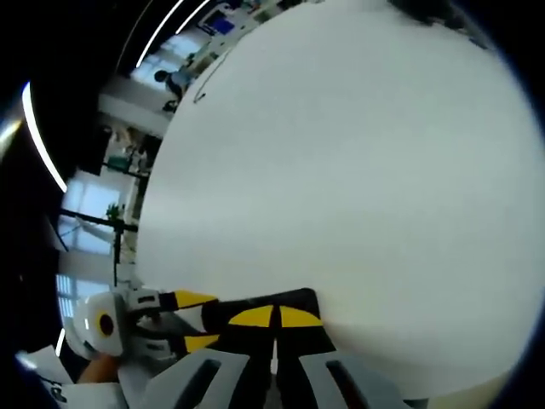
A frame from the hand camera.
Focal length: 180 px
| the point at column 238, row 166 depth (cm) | 23 |
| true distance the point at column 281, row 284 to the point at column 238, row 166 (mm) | 159 |
